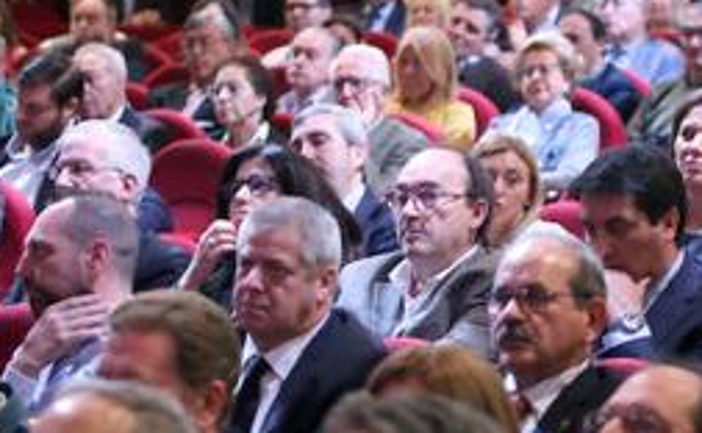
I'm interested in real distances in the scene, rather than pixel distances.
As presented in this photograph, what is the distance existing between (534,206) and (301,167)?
53 centimetres

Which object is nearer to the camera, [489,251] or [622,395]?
[622,395]

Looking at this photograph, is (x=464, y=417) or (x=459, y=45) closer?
(x=464, y=417)

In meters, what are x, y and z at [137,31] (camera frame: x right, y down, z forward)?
(-0.97, -0.84, 13.67)

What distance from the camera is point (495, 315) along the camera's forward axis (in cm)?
497

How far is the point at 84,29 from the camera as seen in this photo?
11.3m

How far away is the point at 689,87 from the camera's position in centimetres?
932

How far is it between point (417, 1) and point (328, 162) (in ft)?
12.0

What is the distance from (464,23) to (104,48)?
2599mm

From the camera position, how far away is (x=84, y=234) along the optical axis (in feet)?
18.7

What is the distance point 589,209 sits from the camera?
5.77 meters

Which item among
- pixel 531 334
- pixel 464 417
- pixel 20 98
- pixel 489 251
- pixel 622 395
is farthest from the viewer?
pixel 20 98

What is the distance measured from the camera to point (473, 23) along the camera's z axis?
1080cm

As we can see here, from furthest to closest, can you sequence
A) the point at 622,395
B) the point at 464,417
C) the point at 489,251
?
the point at 489,251 → the point at 622,395 → the point at 464,417

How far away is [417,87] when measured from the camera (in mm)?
8628

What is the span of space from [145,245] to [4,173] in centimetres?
165

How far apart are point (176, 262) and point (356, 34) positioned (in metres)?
4.40

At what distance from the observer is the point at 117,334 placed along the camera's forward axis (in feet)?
14.9

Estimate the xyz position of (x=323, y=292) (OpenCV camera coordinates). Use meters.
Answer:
(-0.05, 0.14, 5.29)

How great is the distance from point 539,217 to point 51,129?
6.55ft

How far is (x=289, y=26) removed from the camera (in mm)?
12381

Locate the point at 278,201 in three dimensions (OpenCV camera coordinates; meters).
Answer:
(-0.13, -0.03, 5.39)

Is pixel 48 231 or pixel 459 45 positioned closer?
pixel 48 231
